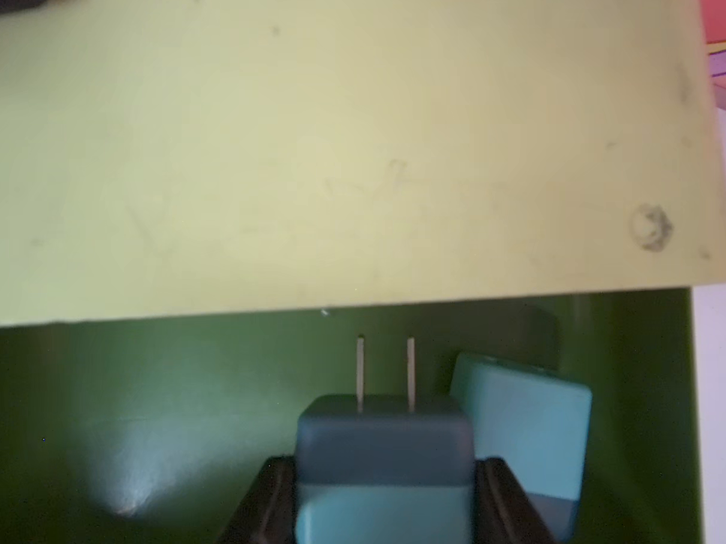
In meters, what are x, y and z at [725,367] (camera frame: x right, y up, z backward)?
(0.291, -0.071, -0.302)

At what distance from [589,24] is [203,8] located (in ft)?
0.272

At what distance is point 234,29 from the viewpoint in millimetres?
83

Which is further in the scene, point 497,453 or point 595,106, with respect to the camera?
point 497,453

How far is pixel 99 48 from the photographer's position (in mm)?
82

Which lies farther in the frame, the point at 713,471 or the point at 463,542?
the point at 713,471

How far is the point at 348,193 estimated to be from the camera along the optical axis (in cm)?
8.0

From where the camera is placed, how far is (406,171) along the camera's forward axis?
0.081 metres

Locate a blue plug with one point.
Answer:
[385,449]

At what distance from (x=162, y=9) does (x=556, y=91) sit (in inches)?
3.27

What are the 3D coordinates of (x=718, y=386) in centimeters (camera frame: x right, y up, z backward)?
(28.3, -8.4, -30.0)

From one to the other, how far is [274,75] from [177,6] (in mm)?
24

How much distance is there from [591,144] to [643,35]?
0.091 feet

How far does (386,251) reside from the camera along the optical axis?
0.079 meters

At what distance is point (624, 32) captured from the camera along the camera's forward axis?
8.3 centimetres

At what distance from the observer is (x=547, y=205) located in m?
0.080

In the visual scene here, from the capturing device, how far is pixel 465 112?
0.269 feet
